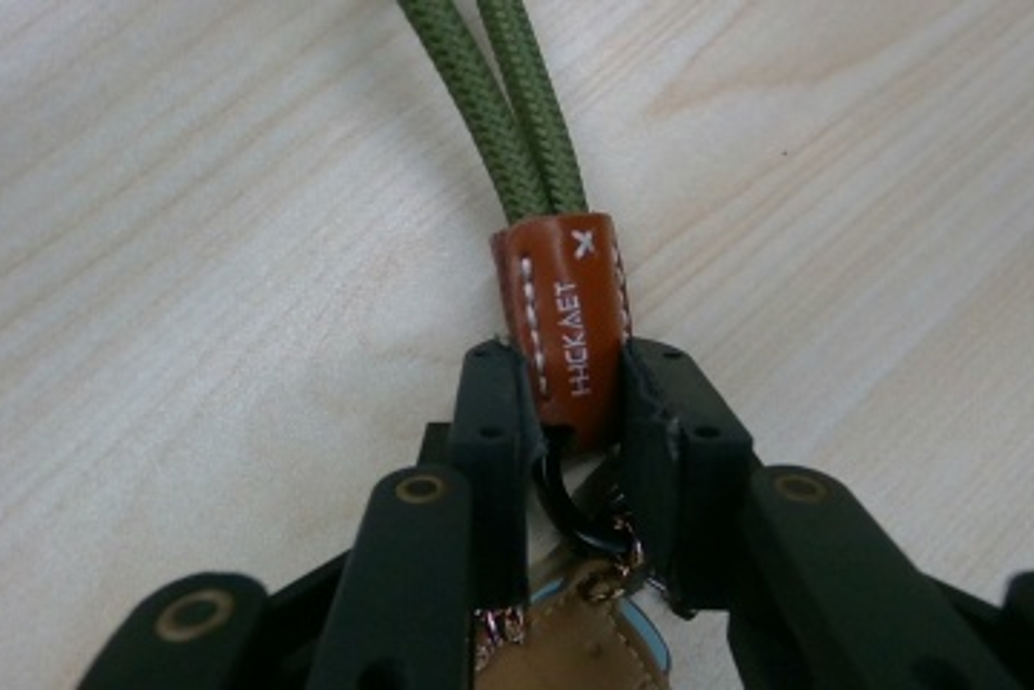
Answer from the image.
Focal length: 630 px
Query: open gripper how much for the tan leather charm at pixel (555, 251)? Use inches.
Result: 0.6
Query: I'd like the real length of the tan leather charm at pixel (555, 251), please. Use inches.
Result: 1.3
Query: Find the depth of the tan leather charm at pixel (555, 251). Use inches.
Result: 3.3
